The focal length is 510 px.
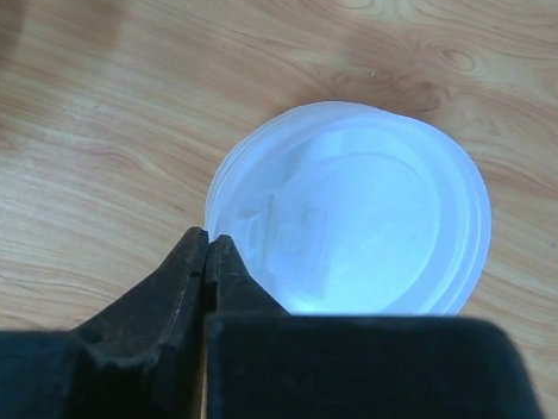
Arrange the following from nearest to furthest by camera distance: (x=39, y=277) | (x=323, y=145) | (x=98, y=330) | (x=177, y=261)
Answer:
(x=98, y=330), (x=177, y=261), (x=323, y=145), (x=39, y=277)

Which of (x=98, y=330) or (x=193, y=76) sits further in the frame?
(x=193, y=76)

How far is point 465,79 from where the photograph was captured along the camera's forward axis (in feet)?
0.642

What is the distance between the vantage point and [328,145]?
0.164 meters

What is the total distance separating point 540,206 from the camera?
0.216 m

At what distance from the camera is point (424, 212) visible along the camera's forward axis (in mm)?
177

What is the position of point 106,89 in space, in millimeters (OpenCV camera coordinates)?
(-66, -46, 187)

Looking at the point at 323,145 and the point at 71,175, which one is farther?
the point at 71,175

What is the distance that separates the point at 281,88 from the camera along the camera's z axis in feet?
0.629

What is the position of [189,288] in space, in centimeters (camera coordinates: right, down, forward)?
(-1.7, 1.5, 9.8)

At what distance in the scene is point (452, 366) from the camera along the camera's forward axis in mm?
35

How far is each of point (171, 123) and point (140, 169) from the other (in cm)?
2.3

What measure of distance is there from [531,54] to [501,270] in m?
0.088

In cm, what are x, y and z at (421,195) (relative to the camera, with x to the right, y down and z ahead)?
(4.7, -0.5, 17.5)

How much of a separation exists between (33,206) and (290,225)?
10.9 centimetres

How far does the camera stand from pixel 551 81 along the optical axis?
0.650 feet

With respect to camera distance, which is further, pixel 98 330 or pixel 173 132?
pixel 173 132

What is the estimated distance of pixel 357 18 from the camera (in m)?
0.185

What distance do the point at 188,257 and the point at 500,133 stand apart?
14.3 centimetres

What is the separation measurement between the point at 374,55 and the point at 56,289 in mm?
162

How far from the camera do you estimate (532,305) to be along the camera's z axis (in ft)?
0.760

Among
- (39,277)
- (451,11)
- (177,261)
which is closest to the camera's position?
(177,261)

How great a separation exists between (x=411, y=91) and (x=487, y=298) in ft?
0.317
